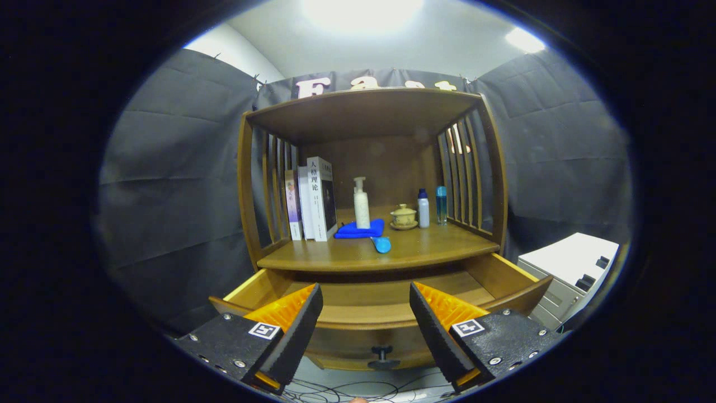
Prompt: Which one's further back, the countertop at pixel (431, 243) or the wooden cabinet at pixel (368, 185)?
Response: The wooden cabinet.

Prompt: Which of these is closer to the viewer: the lidded cup at pixel (403, 217) or point (374, 164)?
Response: The lidded cup at pixel (403, 217).

Prompt: Estimate the distance between the camera and the blue cloth at pixel (356, 233). No need to be exact.
Response: Approx. 515 millimetres.

Prompt: Say the depth of point (354, 111). No need to be exact.
Response: Approx. 373 millimetres.

